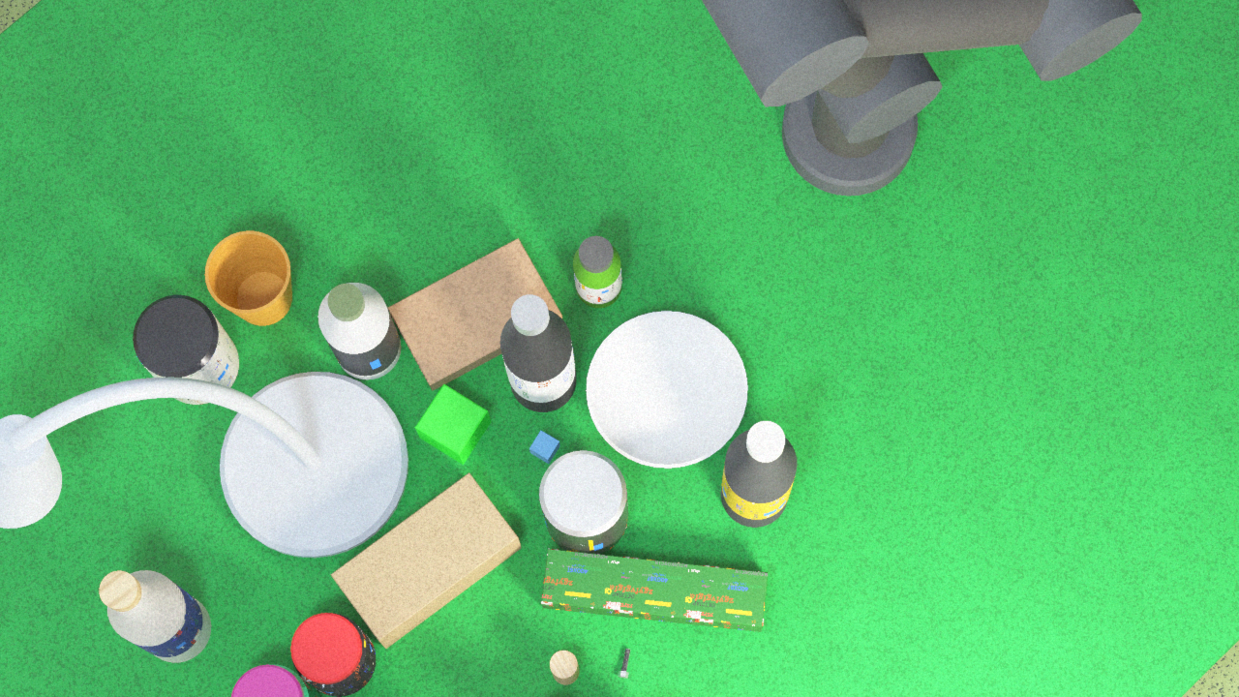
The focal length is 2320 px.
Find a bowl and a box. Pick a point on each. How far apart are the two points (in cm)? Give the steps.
Bowl: at (667, 389), depth ≈ 208.5 cm
Box: at (427, 560), depth ≈ 199.6 cm
Difference across the image ≈ 25.4 cm
Depth difference = 208.5 − 199.6 = 8.9 cm
Distance = √(difference across the image² + depth difference²) = √(25.4² + 8.9²) = 26.9 cm
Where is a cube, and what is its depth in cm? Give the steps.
Position in the image: (453, 424)
Edges: (428, 407), (479, 441)
Size in the image = √((479 − 428)² + (441 − 407)²) = 61 px
True size ≈ 5.4 cm
Depth = focal length × true size ÷ size in the image = 2320 × 5.4 ÷ 61 = 205.4 cm
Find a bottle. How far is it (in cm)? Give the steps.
Position in the image: (156, 615)
Edges: (133, 643), (174, 583)
Size in the image = √((174 − 133)² + (643 − 583)²) = 73 px
True size ≈ 5.8 cm
Depth = focal length × true size ÷ size in the image = 2320 × 5.8 ÷ 73 = 184.3 cm
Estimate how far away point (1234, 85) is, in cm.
215.2
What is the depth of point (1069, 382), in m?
2.085
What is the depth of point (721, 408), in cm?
207.2
